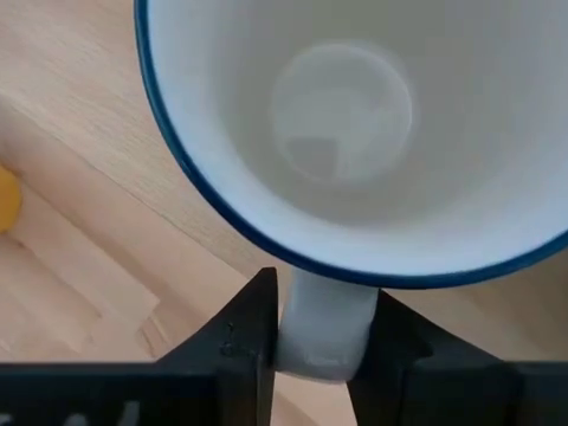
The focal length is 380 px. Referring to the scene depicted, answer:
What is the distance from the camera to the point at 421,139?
11.7cm

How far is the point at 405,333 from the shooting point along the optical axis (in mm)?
68

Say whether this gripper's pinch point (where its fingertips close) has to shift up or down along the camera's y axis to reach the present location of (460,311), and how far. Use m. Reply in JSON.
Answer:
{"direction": "down", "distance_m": 0.022}

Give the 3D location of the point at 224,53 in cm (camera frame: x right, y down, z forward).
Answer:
(-1.6, -4.2, 10.0)

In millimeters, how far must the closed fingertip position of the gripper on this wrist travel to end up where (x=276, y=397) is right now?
248

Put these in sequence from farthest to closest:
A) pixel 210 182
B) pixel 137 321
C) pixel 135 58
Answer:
pixel 137 321, pixel 135 58, pixel 210 182

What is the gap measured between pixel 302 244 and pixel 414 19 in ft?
0.269

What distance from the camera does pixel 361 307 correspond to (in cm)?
8.0

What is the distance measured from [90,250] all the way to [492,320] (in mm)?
315

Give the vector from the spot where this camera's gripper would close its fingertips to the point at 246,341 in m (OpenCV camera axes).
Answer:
(-0.013, 0.002, -0.046)

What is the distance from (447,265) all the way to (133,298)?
0.321m

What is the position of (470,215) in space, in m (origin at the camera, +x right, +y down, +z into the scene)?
(0.039, 0.001, 0.081)

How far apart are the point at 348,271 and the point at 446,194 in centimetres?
4.6

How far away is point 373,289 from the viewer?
0.262 ft

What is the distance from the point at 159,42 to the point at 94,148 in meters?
0.122

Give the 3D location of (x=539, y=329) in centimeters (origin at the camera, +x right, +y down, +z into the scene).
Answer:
(10.3, 4.7, 15.7)

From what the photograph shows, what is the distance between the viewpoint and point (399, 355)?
2.54 inches

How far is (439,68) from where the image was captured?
11.0 cm

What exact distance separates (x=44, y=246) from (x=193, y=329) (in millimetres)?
159

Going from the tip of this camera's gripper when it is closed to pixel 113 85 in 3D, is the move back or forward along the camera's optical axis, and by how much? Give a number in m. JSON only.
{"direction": "forward", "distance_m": 0.069}

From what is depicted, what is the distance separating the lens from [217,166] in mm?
76

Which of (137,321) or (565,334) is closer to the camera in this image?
(565,334)

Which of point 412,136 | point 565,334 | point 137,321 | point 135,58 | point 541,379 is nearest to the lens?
point 541,379

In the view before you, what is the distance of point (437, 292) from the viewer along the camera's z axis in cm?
16.2

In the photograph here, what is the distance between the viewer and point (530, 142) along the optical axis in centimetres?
8.6

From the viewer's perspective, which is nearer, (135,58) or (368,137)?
(368,137)

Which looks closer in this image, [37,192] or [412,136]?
[412,136]
